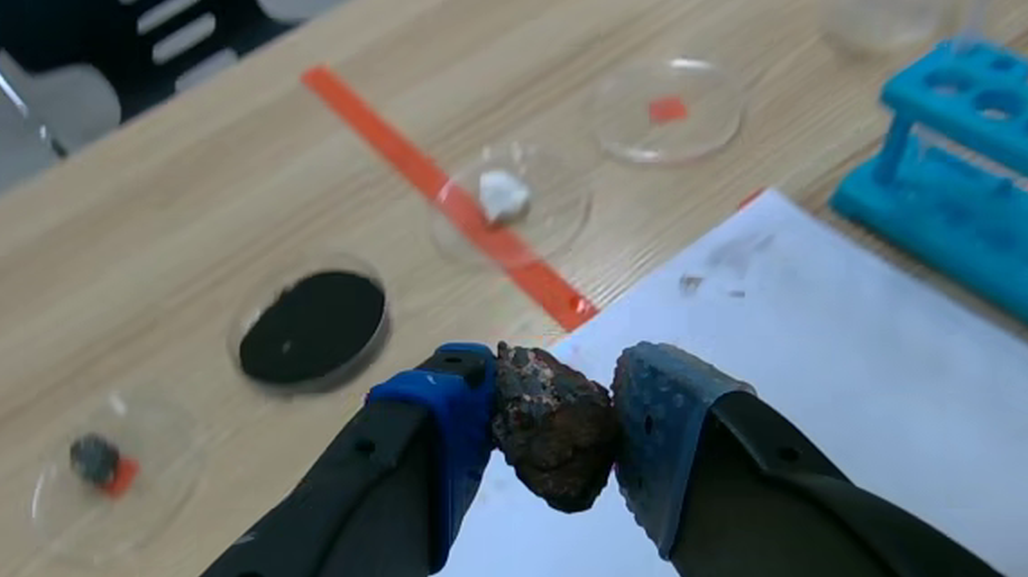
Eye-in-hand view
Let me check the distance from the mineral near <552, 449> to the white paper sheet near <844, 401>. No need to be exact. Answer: approx. 9 in
